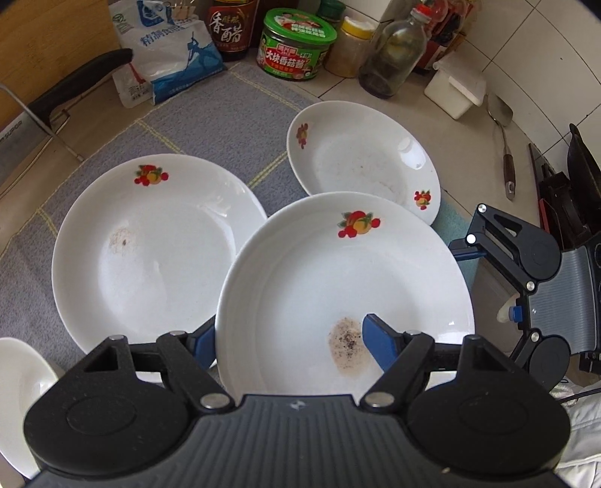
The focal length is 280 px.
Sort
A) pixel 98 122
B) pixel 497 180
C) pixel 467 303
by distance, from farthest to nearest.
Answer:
pixel 497 180 → pixel 98 122 → pixel 467 303

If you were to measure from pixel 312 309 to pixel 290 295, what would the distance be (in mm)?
16

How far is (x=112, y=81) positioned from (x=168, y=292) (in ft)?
1.056

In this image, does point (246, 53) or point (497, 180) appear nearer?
point (246, 53)

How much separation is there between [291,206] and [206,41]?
295 millimetres

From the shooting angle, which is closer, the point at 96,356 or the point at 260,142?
the point at 96,356

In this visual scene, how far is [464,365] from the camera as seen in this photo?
0.231 ft

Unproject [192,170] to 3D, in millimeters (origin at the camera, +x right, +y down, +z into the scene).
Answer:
(-90, -71, 224)

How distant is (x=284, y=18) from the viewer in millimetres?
281

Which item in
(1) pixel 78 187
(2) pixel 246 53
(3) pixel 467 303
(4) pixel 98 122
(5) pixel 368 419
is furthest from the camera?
(2) pixel 246 53

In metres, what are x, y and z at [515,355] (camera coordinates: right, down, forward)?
(0.162, 0.076, 0.151)

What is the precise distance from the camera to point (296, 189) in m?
0.274

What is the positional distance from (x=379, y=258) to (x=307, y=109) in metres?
0.190

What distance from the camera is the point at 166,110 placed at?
0.271m

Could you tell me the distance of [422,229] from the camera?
176mm

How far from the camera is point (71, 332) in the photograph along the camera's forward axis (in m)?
0.146

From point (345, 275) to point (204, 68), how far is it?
304mm

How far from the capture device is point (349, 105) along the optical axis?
30.1cm

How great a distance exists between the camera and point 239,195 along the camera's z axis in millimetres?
223

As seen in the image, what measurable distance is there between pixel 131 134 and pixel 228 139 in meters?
0.113

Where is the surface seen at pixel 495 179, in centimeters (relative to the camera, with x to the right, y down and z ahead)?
(36.6, -13.5, 40.9)

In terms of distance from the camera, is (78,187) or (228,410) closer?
(228,410)

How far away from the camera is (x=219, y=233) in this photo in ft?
0.751
